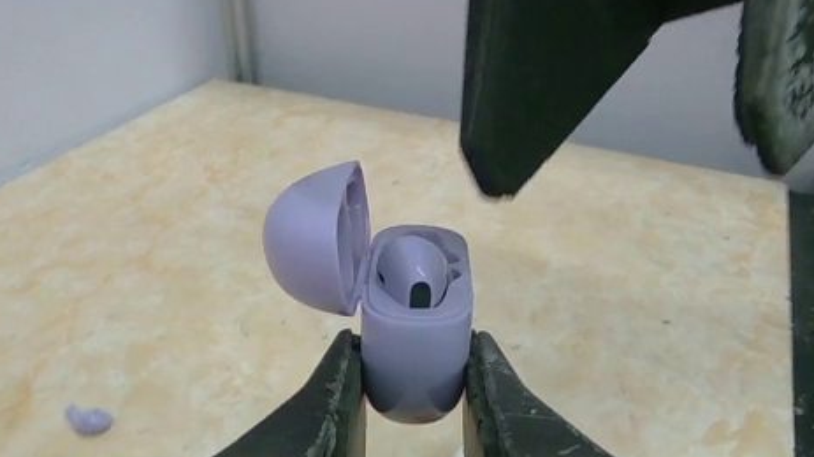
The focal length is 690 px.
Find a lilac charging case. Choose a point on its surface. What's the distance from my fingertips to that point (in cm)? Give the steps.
Where the fingertips would meet: pixel (419, 349), depth: about 14.9 cm
Lilac charging case: pixel (408, 278), depth: about 11.8 cm
Forward = object depth - fingertip depth = 11.8 - 14.9 = -3.1 cm
Right of the fingertips: about -0.2 cm
Down from the fingertips: about -1.6 cm
Distance = sqrt(forward^2 + right^2 + down^2) = sqrt((-3.1)^2 + (-0.2)^2 + (-1.6)^2) = 3.5 cm
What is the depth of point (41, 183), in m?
0.662
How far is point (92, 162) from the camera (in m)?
0.705
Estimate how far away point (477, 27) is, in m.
0.121
